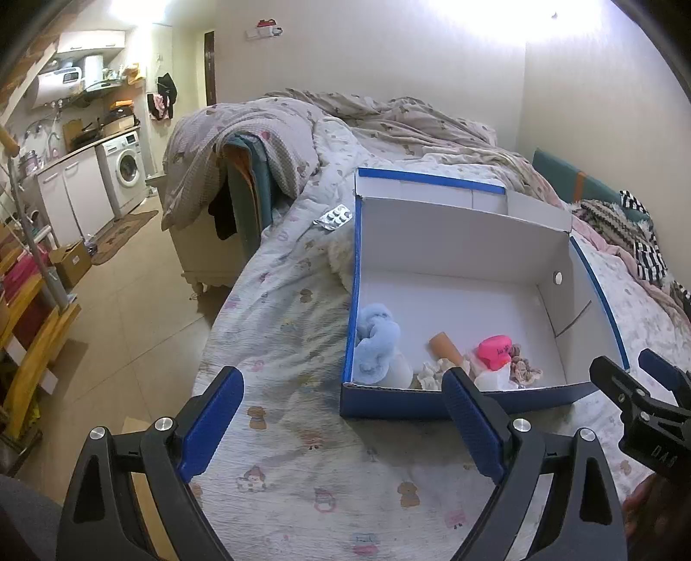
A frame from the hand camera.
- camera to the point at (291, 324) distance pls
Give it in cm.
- 35.8 centimetres
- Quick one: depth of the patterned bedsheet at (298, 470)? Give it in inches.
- 8.5 inches
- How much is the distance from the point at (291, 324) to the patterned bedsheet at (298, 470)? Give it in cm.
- 19.5 centimetres
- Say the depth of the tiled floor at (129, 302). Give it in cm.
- 105.7 centimetres
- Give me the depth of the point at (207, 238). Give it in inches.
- 32.9 inches
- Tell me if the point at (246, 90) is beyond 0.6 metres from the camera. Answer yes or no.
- yes
